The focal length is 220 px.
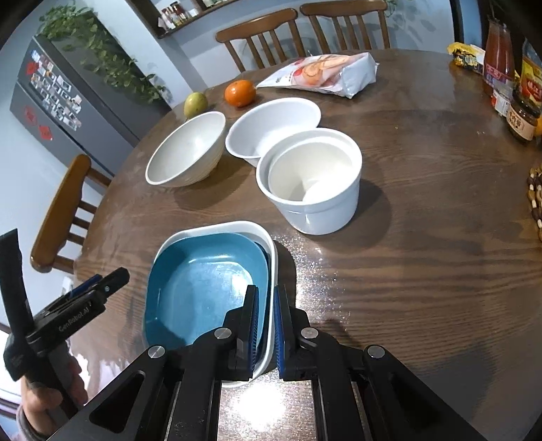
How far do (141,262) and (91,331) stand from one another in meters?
0.189

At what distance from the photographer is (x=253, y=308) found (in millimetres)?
95

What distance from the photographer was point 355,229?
7.35 inches

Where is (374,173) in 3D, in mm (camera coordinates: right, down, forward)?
(110, -52, 210)

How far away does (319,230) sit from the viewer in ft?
0.601

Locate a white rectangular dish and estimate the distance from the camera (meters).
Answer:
(273,255), 0.172 meters

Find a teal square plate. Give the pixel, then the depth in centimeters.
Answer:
(202, 286), 20.2 centimeters

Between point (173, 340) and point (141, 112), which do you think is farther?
point (141, 112)

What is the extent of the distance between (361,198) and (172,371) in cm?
20.3

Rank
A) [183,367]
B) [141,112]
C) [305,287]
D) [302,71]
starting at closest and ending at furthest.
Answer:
[183,367] < [305,287] < [302,71] < [141,112]

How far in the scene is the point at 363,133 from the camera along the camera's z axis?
0.245 meters

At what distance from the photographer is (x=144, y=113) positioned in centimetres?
110.3

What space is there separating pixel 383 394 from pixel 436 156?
25.0 cm

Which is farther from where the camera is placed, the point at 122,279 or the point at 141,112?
the point at 141,112

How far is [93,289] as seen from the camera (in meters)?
0.136

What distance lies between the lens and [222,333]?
0.244ft

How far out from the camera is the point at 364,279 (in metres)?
0.162

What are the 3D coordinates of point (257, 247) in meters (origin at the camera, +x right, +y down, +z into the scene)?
(-0.011, 0.022, 0.176)

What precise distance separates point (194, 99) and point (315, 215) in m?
0.424
